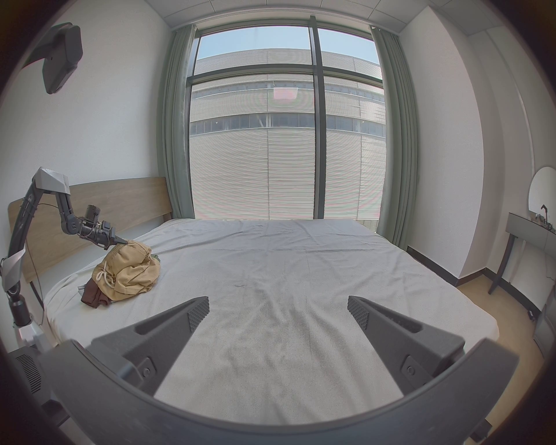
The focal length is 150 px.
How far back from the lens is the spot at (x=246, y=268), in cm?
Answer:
65.0
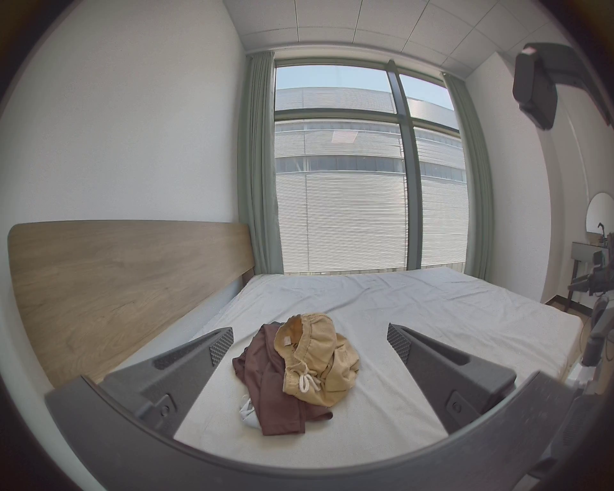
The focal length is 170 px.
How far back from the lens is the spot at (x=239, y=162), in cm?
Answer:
136.1
